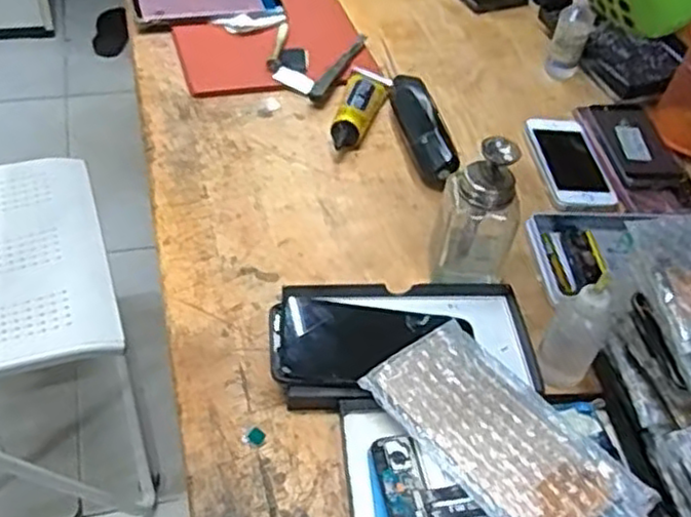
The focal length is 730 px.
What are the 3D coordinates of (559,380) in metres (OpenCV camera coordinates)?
(0.149, 0.086, 0.509)

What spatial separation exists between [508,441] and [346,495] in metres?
0.106

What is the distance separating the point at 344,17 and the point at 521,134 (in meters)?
0.251

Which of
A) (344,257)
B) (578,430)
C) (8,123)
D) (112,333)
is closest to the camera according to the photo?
(578,430)

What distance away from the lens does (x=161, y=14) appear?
2.615 feet

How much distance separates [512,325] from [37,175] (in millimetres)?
768

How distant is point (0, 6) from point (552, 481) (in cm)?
211.4

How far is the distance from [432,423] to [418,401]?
1.8 cm

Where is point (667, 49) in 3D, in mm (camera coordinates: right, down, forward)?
(331, -212, 780)

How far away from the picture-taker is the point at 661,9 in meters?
0.343

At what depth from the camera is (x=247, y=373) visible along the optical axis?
0.501 meters

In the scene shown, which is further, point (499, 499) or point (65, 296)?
point (65, 296)

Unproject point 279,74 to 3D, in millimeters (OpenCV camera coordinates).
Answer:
(-66, -182, 749)

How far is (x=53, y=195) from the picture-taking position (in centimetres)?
101.5

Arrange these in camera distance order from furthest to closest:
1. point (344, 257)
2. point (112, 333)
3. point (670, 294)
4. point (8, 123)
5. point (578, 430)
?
point (8, 123)
point (112, 333)
point (344, 257)
point (578, 430)
point (670, 294)

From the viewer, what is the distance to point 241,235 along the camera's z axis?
0.598 m

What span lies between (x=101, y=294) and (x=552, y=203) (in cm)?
54.9

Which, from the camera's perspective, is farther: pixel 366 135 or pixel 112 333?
pixel 112 333

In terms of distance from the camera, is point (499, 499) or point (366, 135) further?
point (366, 135)

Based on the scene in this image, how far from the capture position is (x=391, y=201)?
2.123 feet

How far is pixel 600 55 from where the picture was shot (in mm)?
799

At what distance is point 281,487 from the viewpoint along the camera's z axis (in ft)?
1.450

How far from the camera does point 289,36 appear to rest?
30.95 inches
